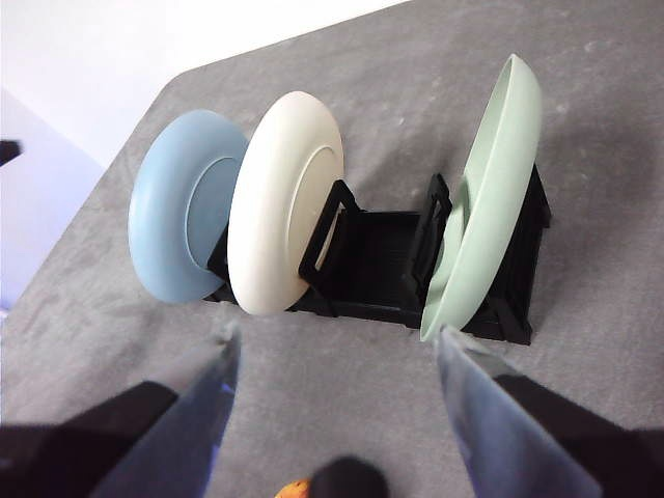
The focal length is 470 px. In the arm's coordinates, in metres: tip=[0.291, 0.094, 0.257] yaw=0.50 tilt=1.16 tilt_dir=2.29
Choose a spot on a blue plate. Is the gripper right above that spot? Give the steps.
Blue plate: at (190, 168)
Where the gripper would land: below the picture
Gap right in the picture ≈ -0.193 m
Gap up in the picture ≈ 0.273 m
Picture right, in the arm's axes = (cos(yaw), sin(yaw)) = (cos(0.50), sin(0.50)) = (0.878, 0.479)
Picture up, in the arm's axes = (-sin(yaw), cos(yaw)) = (-0.479, 0.878)
Move = gap right × picture right + gap up × picture up = -0.193 × (0.878, 0.479) + 0.273 × (-0.479, 0.878) = (-0.300, 0.147) m
Target = tip + move = (0.291, 0.094) + (-0.300, 0.147) = (-0.009, 0.241) m
Distance to move = √((-0.300)² + 0.147²) = 0.334 m
Lined up (within 0.02 m)? 0.334 ≥ 0.02, so no
